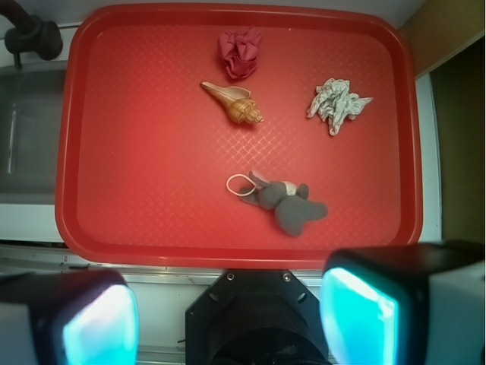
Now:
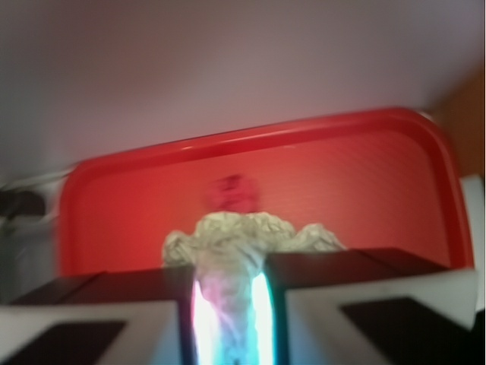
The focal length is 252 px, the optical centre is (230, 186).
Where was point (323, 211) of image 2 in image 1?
[305, 81]
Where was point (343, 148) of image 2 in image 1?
[328, 39]
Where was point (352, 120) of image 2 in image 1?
[339, 17]
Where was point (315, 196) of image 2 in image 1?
[301, 69]
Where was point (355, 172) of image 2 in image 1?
[334, 58]
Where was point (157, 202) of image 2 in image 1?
[168, 51]
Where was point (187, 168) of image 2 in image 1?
[200, 29]
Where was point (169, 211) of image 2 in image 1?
[178, 60]
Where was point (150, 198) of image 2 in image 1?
[163, 47]
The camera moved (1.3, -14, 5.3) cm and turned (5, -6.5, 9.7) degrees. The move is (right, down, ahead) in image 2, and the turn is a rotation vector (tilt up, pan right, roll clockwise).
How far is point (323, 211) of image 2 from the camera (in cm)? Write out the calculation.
Match in image 1: (305, 81)
Lens distortion: small
Without the rotation = (305, 81) rotated by (-5, 6.5, -9.7) degrees = (317, 89)
Disparity in y = 89 - 211 = -122 px
Pixels from centre = 89 - 186 = -97 px
Depth = (focal length * move down - pixels from centre * move ahead) / disparity = (252 * (-14) - (-97) * 5.3) / (-122) = (-3528 - (-514.1)) / (-122) = -3013.9 / (-122) = 24.7 cm
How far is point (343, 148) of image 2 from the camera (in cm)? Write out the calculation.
Match in image 1: (328, 39)
Lens distortion: too large to triangulate
Depth by eye ≈ 24.9 cm
